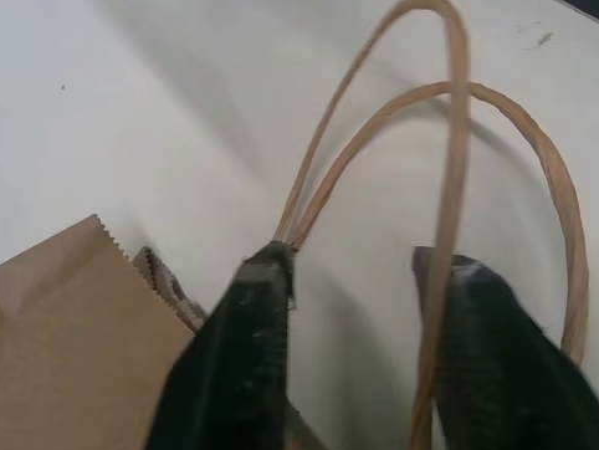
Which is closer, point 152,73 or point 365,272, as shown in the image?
point 365,272

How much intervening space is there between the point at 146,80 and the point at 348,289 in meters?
0.123

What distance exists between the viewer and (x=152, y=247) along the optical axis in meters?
0.161

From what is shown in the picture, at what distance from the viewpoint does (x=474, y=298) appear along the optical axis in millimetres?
74

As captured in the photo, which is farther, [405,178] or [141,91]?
[141,91]

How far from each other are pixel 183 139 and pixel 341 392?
102mm

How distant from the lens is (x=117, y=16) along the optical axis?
214 mm

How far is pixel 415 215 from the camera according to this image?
0.399 feet

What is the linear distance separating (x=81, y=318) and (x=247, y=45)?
0.103m

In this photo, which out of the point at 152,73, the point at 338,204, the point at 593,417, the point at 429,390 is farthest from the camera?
the point at 152,73

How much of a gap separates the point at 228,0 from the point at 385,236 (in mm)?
114

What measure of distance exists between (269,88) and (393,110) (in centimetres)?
4.7

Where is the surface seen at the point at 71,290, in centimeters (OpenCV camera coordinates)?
(-6.0, 1.7, 13.0)

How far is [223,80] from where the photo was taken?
0.558ft

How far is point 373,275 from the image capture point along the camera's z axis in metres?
0.123

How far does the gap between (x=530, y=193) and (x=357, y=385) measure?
6.0 cm

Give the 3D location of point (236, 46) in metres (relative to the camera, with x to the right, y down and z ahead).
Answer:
(-0.022, -0.063, 0.171)

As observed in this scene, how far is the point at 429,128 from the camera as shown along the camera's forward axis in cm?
12.6

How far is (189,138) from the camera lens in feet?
0.557

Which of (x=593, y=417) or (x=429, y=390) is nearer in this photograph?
(x=593, y=417)

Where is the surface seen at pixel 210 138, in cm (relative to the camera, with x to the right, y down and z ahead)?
(-3.0, -2.9, 16.5)

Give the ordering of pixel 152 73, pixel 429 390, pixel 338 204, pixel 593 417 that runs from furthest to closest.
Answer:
pixel 152 73
pixel 338 204
pixel 429 390
pixel 593 417

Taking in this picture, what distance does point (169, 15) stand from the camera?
0.644 ft
